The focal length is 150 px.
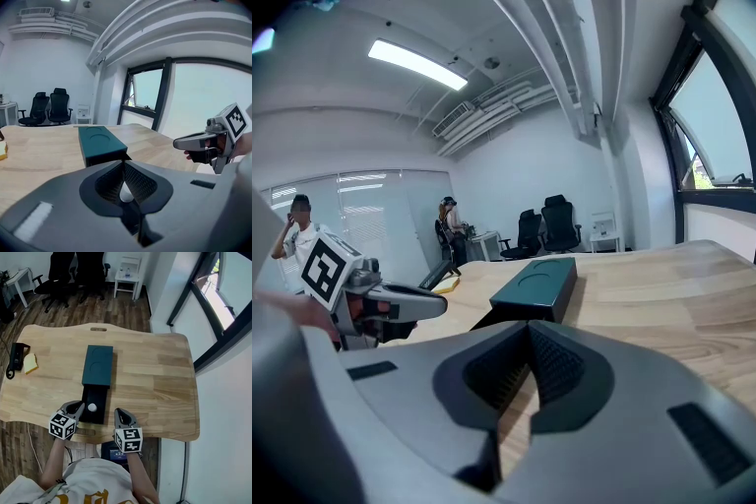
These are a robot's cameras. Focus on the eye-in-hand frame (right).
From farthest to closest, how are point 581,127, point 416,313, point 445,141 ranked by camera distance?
1. point 445,141
2. point 581,127
3. point 416,313

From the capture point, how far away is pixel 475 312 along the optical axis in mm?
427

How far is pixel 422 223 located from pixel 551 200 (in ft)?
7.98

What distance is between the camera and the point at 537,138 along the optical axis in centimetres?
216.0

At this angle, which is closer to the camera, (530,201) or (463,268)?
(463,268)

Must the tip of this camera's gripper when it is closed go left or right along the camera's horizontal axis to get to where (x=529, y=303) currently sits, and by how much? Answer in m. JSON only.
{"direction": "right", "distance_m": 0.035}

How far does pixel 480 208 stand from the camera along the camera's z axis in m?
3.22

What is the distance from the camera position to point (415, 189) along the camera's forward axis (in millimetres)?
2640

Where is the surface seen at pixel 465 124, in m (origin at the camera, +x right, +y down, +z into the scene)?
(-0.775, -2.259, 2.176)

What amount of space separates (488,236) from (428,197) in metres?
1.50

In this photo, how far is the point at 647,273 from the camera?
0.982 feet

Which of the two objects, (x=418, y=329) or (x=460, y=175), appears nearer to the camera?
(x=418, y=329)

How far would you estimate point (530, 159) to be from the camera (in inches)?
92.40

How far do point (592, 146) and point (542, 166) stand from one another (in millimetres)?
893

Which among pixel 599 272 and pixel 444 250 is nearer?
pixel 599 272

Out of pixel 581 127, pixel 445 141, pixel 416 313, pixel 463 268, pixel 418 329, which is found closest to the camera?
pixel 416 313

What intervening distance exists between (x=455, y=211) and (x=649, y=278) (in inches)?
114.97

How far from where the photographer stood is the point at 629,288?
28.4 cm

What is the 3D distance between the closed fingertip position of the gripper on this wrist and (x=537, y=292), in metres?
0.21

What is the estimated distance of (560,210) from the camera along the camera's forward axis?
2218 mm

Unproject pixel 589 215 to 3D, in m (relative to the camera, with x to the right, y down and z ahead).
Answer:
(1.385, -0.608, 2.114)

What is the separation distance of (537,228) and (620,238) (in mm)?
1295

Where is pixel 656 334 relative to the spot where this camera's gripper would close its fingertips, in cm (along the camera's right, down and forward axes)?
(23.2, 8.9, 4.2)

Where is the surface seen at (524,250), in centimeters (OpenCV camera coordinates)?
(32.5, -2.4, 239.4)

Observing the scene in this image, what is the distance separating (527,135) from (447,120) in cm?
146.7

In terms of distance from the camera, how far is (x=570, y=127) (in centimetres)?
182.0

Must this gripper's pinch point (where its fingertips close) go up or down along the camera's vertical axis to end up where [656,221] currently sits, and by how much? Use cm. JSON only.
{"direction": "up", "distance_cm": 31.5}
